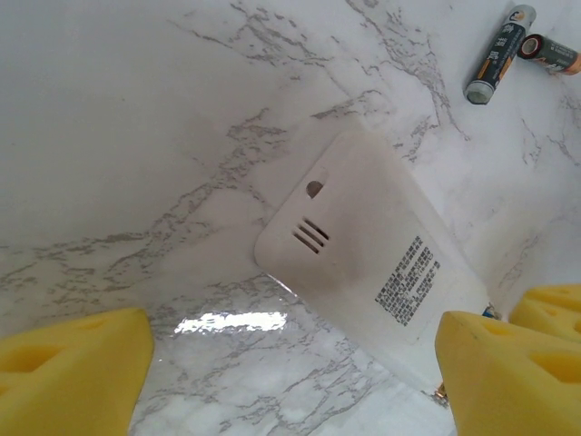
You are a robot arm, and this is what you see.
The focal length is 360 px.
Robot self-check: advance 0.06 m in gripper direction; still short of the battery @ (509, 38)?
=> Yes.
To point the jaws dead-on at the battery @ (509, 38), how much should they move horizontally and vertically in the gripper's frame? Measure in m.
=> 0.084 m right, 0.065 m up.
